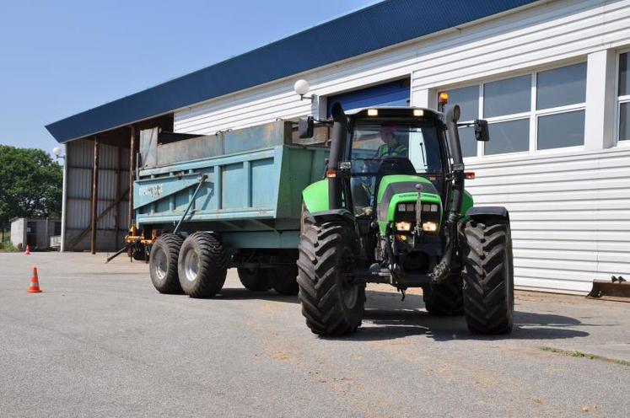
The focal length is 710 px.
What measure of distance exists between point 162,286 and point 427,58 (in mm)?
7760

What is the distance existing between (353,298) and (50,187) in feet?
242

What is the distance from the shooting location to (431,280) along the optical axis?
7488mm

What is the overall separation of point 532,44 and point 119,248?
28703 millimetres

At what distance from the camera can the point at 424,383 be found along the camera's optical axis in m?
5.57

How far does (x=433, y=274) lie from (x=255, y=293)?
662cm

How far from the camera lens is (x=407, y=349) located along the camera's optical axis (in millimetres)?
7020

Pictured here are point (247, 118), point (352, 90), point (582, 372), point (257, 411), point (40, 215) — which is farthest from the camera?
point (40, 215)

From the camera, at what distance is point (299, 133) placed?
8375 mm

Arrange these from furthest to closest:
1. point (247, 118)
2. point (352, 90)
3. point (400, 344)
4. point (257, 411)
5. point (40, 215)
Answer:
point (40, 215)
point (247, 118)
point (352, 90)
point (400, 344)
point (257, 411)

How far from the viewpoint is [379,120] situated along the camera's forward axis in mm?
8469

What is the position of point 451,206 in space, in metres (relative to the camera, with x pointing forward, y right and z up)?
(8.28, 1.60, 0.03)

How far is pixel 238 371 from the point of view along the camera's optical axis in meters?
6.08

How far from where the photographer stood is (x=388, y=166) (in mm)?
8336

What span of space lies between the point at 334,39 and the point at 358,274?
11.6 m

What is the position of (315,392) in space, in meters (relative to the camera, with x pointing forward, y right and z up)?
(5.33, 0.00, -1.38)

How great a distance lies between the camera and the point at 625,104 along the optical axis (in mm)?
12391

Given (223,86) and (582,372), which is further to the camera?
(223,86)

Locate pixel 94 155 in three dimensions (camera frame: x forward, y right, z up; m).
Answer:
(34.31, -10.67, 2.60)

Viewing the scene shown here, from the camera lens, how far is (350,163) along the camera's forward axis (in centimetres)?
820

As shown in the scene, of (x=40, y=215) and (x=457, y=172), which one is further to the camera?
(x=40, y=215)

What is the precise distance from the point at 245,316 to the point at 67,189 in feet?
98.8

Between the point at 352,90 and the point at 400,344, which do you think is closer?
the point at 400,344
